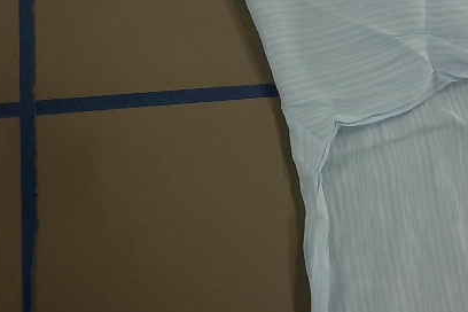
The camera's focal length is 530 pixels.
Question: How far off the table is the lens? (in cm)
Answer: 35.2

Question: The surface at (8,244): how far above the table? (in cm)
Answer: 0.0

